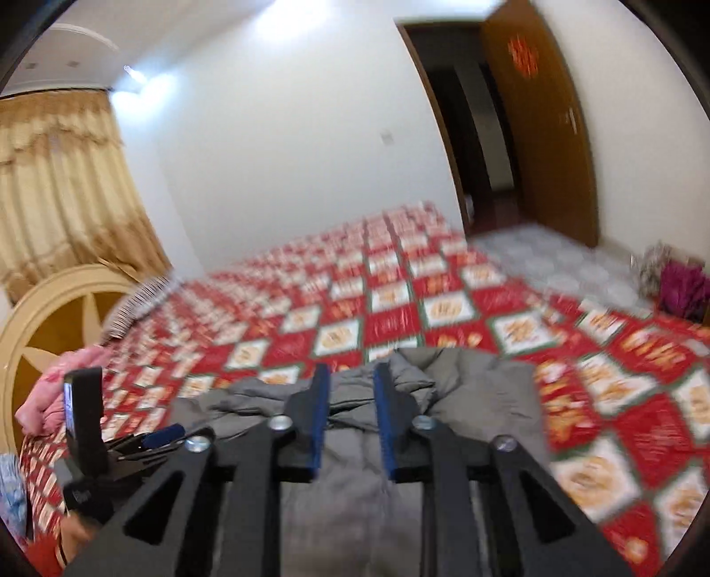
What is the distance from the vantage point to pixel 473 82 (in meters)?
2.426

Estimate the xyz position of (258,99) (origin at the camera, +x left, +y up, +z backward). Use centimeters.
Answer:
(71.9, 161.5, -164.6)

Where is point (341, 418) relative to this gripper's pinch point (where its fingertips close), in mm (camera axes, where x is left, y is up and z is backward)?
(9, -90, -152)

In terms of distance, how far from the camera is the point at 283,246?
1.335 metres

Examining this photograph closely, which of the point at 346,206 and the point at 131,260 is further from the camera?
the point at 346,206

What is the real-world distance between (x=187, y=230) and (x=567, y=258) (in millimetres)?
3118

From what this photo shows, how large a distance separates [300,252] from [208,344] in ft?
1.973

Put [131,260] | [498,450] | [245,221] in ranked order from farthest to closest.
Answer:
1. [245,221]
2. [131,260]
3. [498,450]

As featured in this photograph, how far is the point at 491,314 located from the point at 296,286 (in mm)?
527

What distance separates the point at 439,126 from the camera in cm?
172.3

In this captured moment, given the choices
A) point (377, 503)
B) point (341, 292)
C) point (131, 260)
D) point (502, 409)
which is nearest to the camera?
point (377, 503)

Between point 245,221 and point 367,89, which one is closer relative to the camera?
point 367,89

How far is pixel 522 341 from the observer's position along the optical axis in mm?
305

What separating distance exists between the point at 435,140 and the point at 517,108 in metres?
0.838

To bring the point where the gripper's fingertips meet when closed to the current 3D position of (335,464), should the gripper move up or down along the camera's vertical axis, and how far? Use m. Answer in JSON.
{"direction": "down", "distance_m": 0.119}

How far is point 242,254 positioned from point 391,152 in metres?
1.520

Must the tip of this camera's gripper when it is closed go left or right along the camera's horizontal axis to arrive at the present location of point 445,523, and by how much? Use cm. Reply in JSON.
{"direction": "right", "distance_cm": 2.1}

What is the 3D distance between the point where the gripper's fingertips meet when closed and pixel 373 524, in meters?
0.141

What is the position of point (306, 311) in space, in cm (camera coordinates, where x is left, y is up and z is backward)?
(9.2, -1.9, -59.8)

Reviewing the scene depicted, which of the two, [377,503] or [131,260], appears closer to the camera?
[377,503]

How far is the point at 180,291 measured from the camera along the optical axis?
1330 millimetres

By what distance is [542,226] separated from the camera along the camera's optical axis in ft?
6.456

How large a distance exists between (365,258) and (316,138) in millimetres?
1578

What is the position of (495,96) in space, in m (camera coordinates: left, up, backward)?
(-1.896, 2.658, -2.394)

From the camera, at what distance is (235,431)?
298 mm

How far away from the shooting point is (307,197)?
2.046 meters

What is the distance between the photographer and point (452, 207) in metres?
2.035
